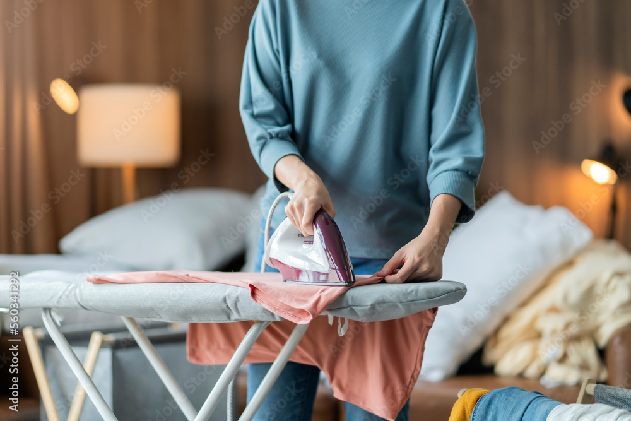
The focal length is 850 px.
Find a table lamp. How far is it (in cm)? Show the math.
Location: (129, 129)
Endpoints: (77, 122), (179, 135)
Size in pixels = sqrt((179 - 77)^2 + (135 - 122)^2) = 103 px
True size: about 32.5 cm
Depth = focal length * true size / size in pixels = 850 * 32.5 / 103 = 268.2 cm
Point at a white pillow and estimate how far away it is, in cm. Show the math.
Location: (169, 230)
Endpoints: (59, 243), (256, 221)
Size in pixels = sqrt((256 - 59)^2 + (243 - 221)^2) = 198 px
True size: about 59.6 cm
Depth = focal length * true size / size in pixels = 850 * 59.6 / 198 = 255.9 cm
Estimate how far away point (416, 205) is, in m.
1.470
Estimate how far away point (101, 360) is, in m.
1.873
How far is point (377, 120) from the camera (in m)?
1.429
